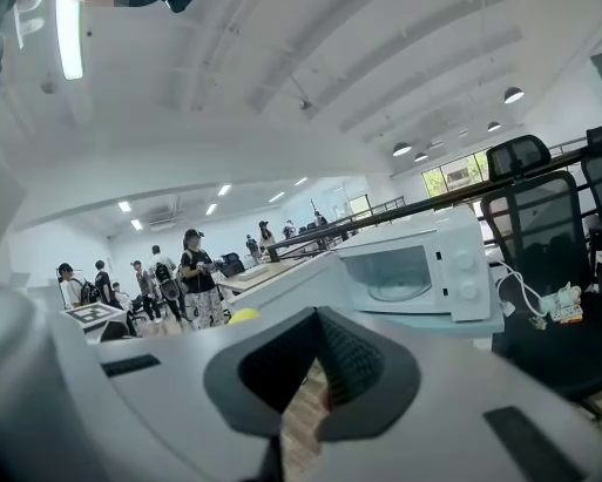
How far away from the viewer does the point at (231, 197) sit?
4908 millimetres
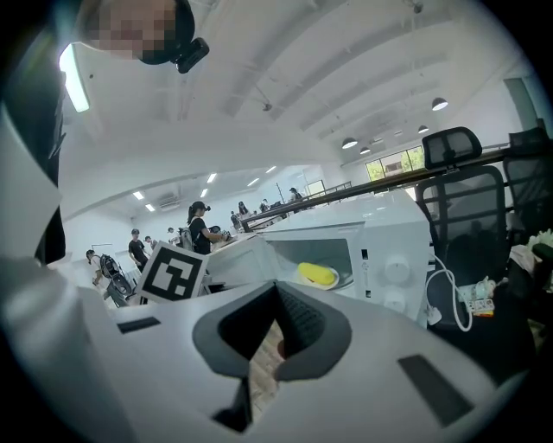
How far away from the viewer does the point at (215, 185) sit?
4644 millimetres
